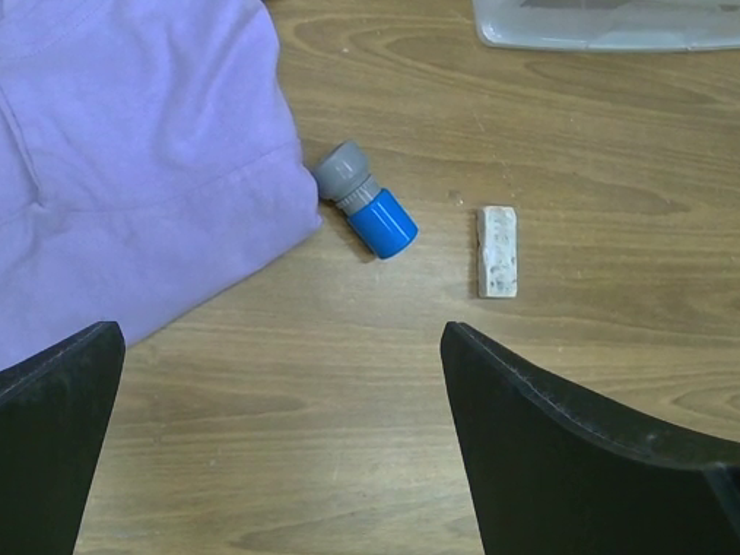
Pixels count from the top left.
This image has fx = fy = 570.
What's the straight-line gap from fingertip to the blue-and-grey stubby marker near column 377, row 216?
0.168 m

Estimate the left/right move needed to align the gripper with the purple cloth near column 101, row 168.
0.089 m to the left

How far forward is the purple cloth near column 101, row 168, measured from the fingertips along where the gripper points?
0.126 m

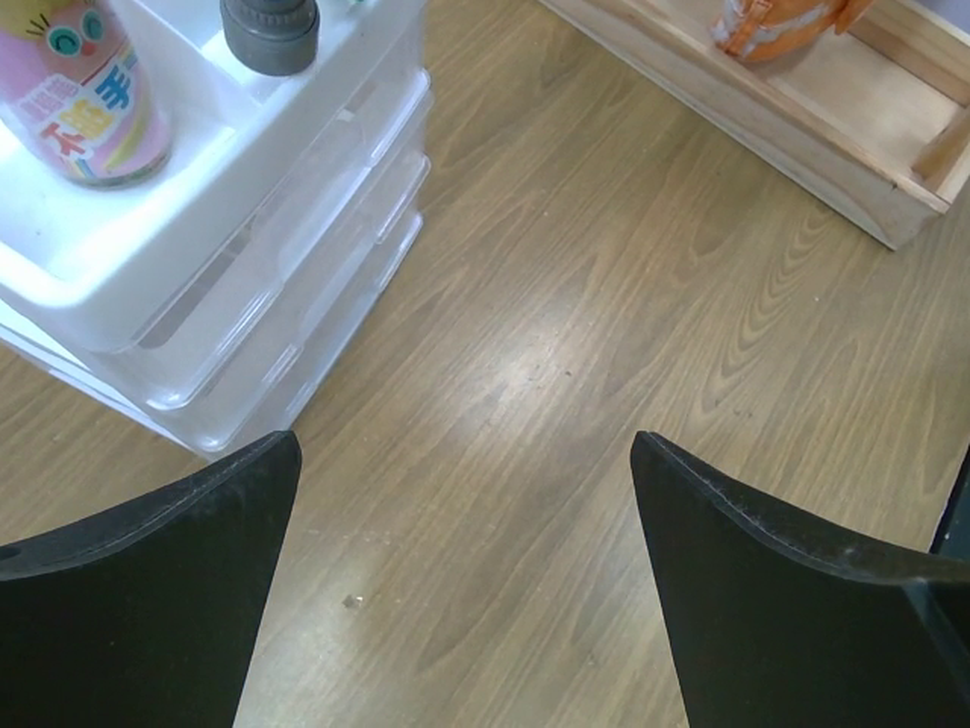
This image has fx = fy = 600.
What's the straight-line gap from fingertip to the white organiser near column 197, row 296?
0.138 m

